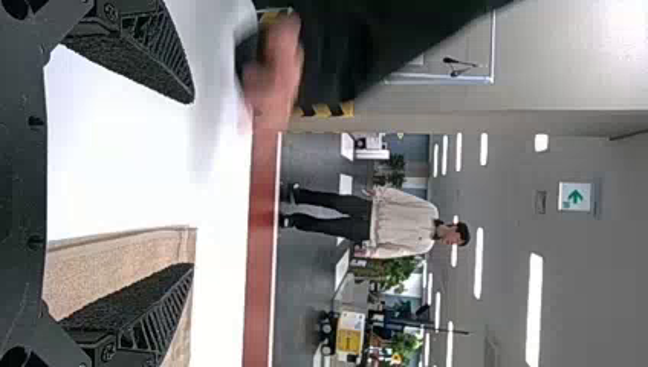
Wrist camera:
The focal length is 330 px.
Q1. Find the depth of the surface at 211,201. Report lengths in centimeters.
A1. 51.3

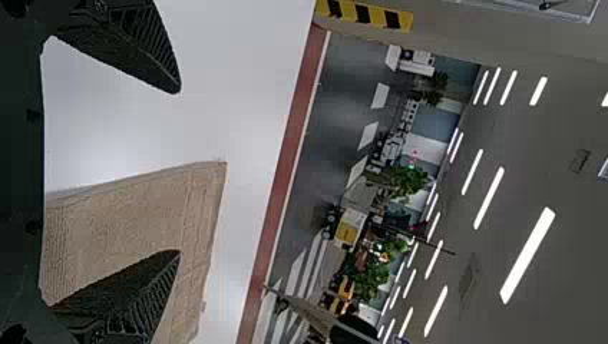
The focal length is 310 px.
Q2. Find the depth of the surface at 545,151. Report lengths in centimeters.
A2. 423.3

